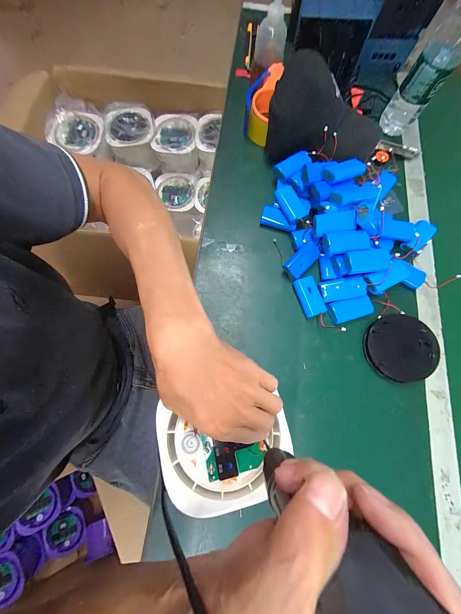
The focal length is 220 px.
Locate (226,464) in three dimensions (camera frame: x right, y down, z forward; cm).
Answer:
(-0.5, 16.7, 23.4)

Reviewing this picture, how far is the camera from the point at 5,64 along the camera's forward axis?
0.586m

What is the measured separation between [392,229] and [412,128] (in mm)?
274

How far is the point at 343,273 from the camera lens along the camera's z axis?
37.1 centimetres

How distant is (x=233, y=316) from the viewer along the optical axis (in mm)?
370

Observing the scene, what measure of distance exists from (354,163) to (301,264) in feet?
0.630

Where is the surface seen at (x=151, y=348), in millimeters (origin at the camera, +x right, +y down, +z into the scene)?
(-64, 34, 181)

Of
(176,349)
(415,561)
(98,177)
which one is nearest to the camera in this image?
(415,561)

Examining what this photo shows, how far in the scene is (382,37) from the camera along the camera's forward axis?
1.458ft

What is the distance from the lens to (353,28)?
37.7 cm

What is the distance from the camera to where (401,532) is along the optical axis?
0.087m

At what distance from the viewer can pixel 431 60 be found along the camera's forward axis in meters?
0.395

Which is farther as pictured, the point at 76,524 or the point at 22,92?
the point at 76,524

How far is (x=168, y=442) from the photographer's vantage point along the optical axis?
0.794 ft

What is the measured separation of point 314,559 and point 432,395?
1.302 feet

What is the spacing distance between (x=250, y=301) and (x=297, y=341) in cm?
10.2

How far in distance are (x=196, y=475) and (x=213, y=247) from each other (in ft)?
1.087

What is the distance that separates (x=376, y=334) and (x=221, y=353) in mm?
308

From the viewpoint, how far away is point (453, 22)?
1.176 ft

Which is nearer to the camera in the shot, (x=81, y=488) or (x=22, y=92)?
(x=22, y=92)

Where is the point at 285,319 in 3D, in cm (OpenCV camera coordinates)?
(9.2, 2.1, 37.1)

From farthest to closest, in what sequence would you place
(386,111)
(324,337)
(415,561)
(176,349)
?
1. (386,111)
2. (324,337)
3. (176,349)
4. (415,561)

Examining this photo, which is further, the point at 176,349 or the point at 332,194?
the point at 332,194
